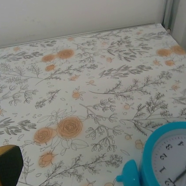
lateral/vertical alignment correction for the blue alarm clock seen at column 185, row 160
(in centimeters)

Right 9 centimeters, then down 8 centimeters

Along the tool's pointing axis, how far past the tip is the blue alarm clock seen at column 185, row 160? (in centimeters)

7 centimeters

